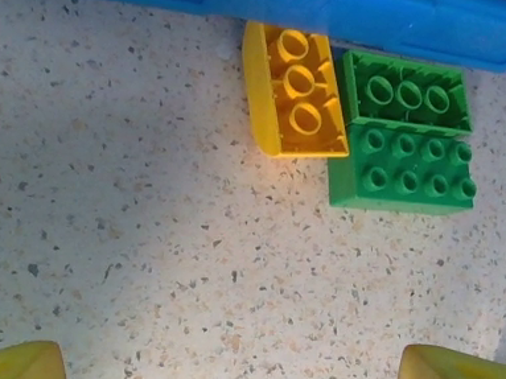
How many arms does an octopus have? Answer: Eight arms.
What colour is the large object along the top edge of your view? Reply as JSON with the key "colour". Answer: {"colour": "blue"}
how far till the fingertips are even with the green bricks at <407, 147> Answer: ~13.5 cm
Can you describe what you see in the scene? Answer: Three toy building bricks lie close together on a pale, speckled surface, some showing their hollow undersides. Part of a large blue object runs along the top of the view. The tips of my gripper are visible in the bottom corners.
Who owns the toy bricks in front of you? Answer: I can't tell from the photo.
